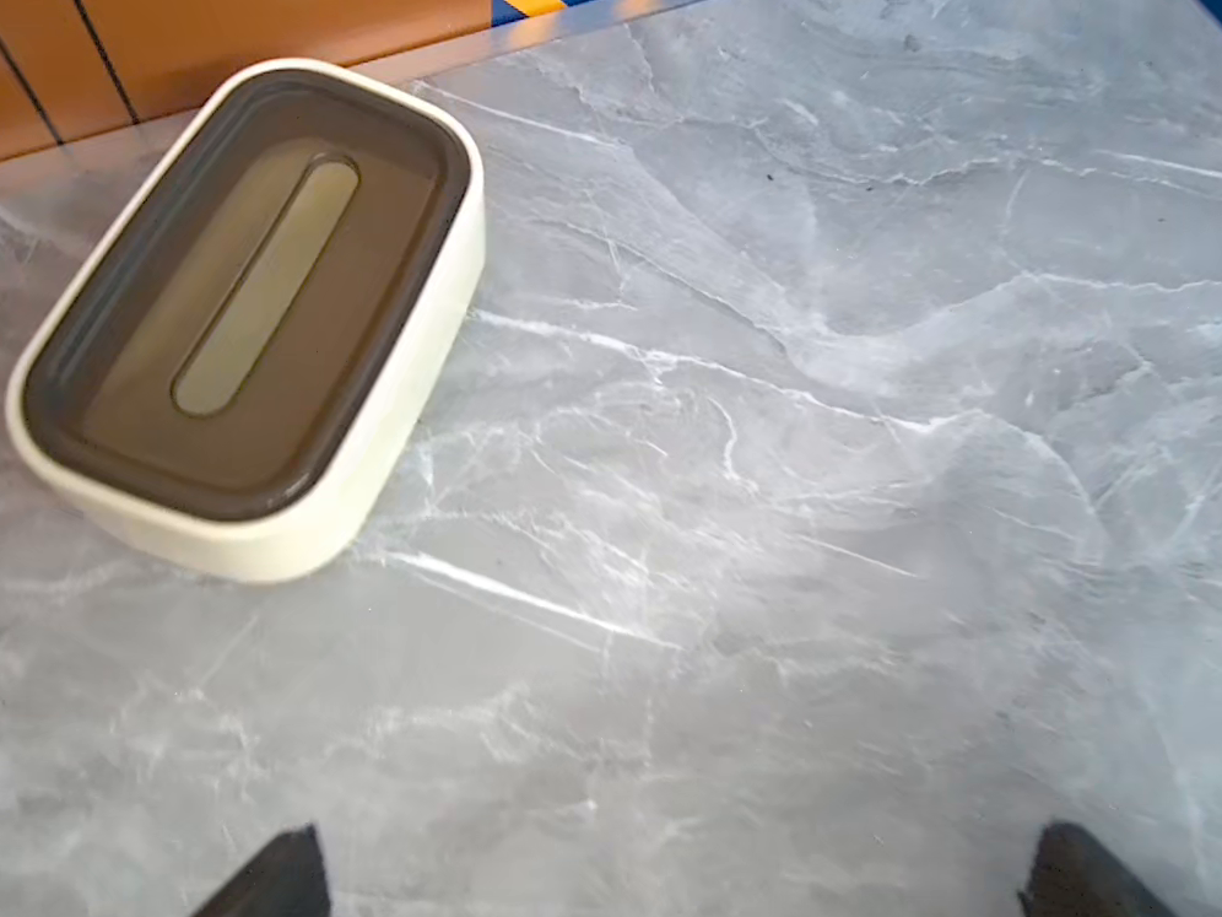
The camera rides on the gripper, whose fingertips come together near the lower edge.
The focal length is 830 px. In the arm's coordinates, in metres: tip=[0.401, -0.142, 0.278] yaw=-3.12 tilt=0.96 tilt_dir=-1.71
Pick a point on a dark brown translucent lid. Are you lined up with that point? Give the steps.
Dark brown translucent lid: pixel (225, 335)
Where the gripper would land if lowered straight down: (546, 861)
Gap right in the image ≈ -0.135 m
Gap up in the image ≈ 0.166 m
Image right, in the arm's axes = (cos(yaw), sin(yaw)) = (cos(-3.12), sin(-3.12)) = (-1.000, -0.022)
Image up, in the arm's axes = (-sin(yaw), cos(yaw)) = (0.022, -1.000)
Move = gap right · image right + gap up · image up = -0.135 · (-1.000, -0.022) + 0.166 · (0.022, -1.000) = (0.139, -0.163) m
Goal = tip + move = (0.401, -0.142) + (0.139, -0.163) = (0.540, -0.305) m
Distance to move = √(0.139² + (-0.163)²) = 0.214 m
Lined up (within 0.02 m)? 0.214 ≥ 0.02, so no
